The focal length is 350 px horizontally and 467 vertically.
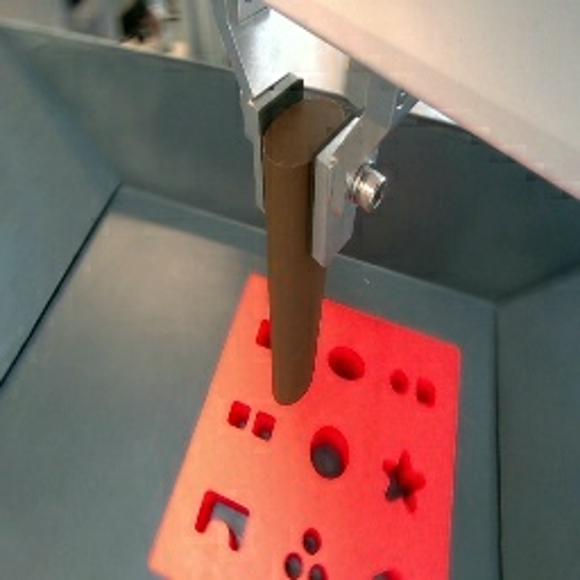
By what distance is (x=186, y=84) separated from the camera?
40.4cm

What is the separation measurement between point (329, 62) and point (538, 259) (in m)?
0.33

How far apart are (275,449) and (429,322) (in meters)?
0.23

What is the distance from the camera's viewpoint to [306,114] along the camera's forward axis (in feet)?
0.41

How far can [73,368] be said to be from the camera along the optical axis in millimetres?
406

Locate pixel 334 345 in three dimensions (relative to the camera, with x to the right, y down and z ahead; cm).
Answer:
(5.2, 4.3, 36.2)

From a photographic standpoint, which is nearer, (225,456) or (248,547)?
(248,547)

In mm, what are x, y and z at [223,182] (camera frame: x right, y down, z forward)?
(-80, -106, 466)

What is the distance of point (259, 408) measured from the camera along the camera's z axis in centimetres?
33.5

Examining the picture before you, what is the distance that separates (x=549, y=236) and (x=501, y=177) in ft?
0.25

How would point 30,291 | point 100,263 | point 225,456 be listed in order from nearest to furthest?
1. point 225,456
2. point 30,291
3. point 100,263

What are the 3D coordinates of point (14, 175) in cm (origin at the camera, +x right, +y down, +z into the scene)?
(-32.0, -10.2, 41.7)

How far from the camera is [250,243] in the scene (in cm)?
47.8

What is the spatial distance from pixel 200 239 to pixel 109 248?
0.12m

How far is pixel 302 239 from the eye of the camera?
13.5 centimetres

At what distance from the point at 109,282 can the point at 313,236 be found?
15.72 inches

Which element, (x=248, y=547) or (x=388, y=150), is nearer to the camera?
(x=248, y=547)

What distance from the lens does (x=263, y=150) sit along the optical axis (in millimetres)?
118

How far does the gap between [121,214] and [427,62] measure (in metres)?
0.51

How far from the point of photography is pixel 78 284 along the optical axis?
17.83 inches

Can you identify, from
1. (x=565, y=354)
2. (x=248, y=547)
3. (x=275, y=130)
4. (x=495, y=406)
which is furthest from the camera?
(x=495, y=406)

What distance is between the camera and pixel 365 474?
0.31 meters

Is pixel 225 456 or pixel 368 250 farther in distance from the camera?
pixel 368 250
